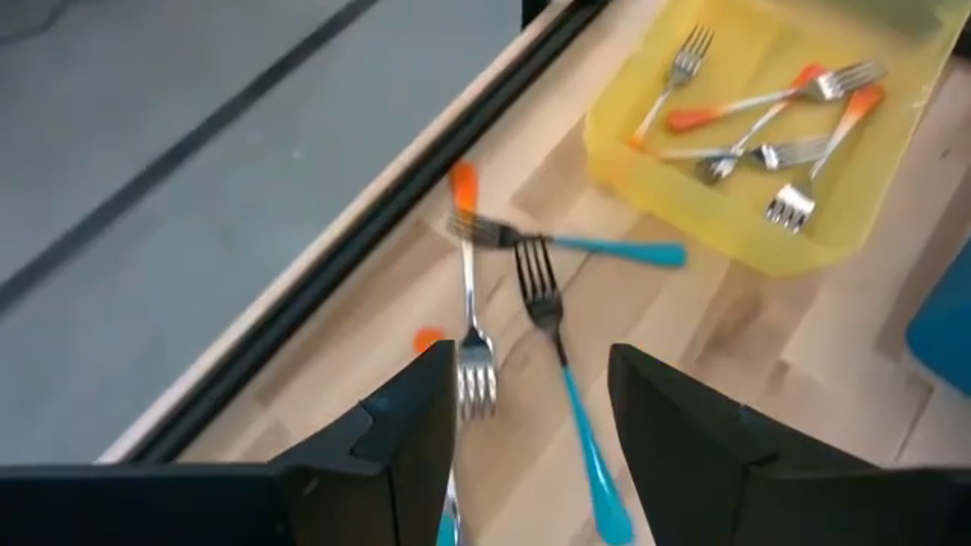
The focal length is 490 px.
- If you pan a magnifier downward starting at the photo's top edge, which of the orange-handled fork seen at column 472, row 288 or the teal-handled fork seen at column 569, row 385 does it pass over first?
[a] the teal-handled fork
[b] the orange-handled fork
- b
- In OpenGL-style texture coordinates with v = 0 at the bottom of the image, which has the greater v, the teal-handled fork seen at column 569, row 385 or the orange-handled fork seen at column 472, row 288?
[a] the teal-handled fork
[b] the orange-handled fork
- b
